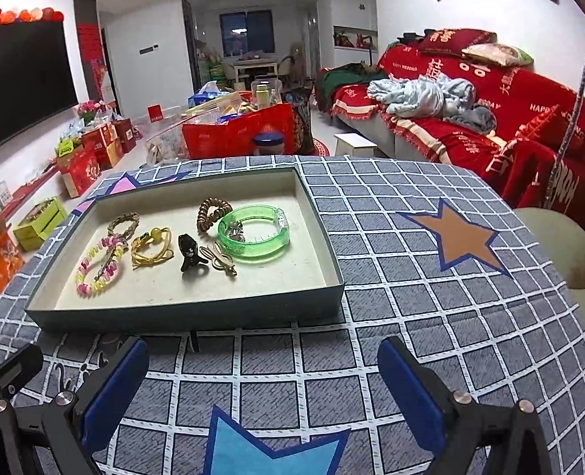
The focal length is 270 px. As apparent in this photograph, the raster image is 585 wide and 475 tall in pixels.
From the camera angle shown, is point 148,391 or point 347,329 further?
point 347,329

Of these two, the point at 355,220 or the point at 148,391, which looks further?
the point at 355,220

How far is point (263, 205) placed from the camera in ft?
0.990

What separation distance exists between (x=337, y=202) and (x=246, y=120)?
0.521m

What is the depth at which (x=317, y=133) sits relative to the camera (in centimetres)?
244.1

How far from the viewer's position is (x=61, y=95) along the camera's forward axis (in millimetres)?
1632

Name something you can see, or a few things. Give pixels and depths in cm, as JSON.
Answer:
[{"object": "thin gold clip", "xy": [219, 259], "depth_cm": 24.7}]

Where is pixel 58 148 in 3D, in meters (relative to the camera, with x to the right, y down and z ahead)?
(-2.146, -0.924, 1.751)

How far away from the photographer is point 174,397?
0.481 ft

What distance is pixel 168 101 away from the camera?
388.8 centimetres

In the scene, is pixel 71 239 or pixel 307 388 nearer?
pixel 307 388

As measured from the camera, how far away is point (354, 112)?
1905 millimetres

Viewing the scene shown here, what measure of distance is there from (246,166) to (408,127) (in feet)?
3.824

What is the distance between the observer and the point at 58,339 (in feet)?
0.550

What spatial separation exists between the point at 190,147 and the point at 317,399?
79.2cm

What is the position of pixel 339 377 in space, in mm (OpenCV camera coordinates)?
(34, 93, 164)

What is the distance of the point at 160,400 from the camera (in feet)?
0.472

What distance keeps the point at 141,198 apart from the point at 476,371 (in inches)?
16.43
